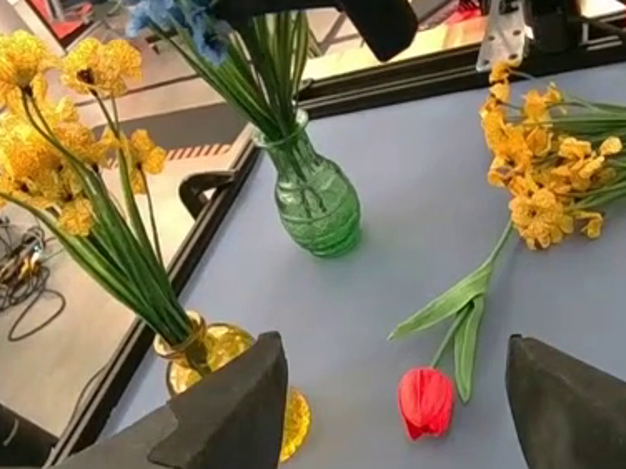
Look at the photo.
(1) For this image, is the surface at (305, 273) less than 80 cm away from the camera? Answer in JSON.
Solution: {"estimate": true}
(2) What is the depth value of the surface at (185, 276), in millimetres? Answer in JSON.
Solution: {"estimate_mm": 579}
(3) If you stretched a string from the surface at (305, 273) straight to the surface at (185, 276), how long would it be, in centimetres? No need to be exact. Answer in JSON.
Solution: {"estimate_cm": 15}
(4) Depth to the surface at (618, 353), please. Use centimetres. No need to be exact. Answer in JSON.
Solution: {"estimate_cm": 32}
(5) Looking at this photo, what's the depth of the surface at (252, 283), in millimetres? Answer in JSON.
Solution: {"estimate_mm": 531}
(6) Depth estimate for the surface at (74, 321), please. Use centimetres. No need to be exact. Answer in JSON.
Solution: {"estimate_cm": 220}
